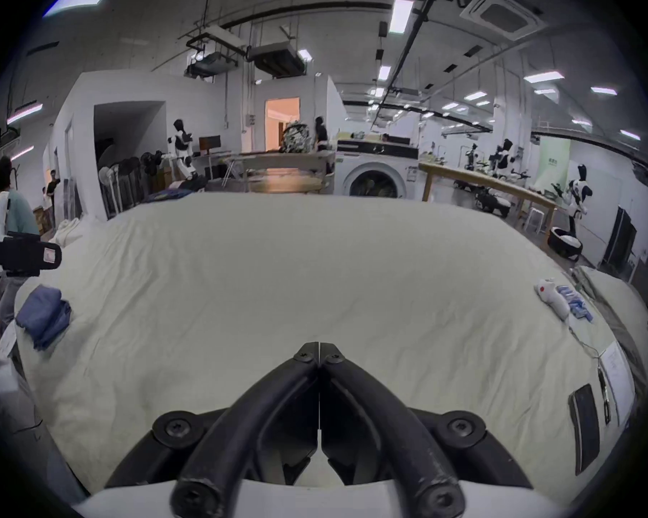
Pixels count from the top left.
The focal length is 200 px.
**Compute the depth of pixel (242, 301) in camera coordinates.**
12.4 in

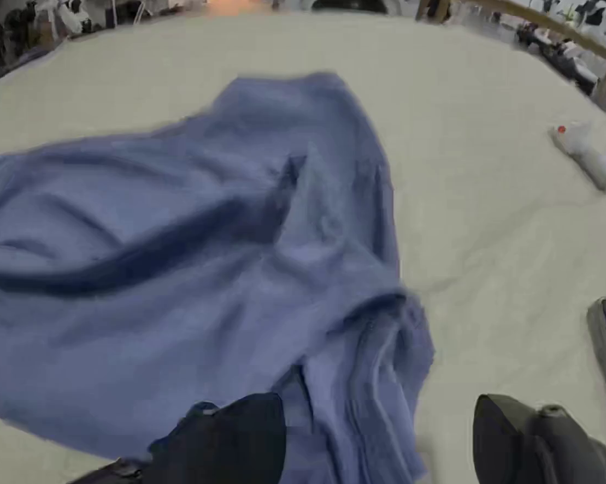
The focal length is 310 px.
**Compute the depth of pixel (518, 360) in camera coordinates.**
5.4 in

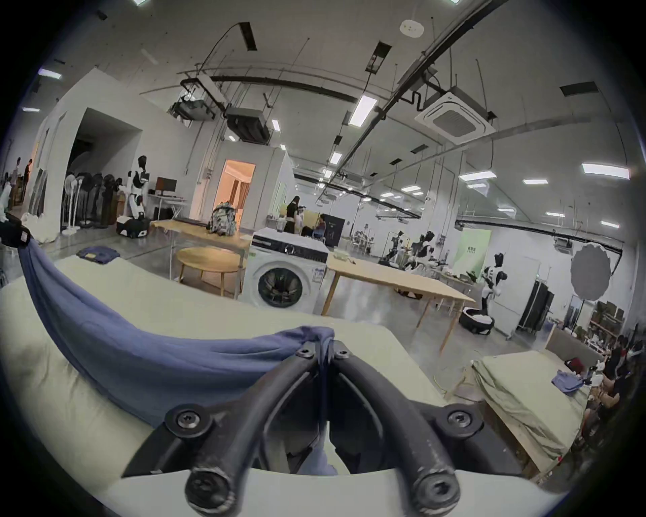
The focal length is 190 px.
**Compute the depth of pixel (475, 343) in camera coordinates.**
87.3 in

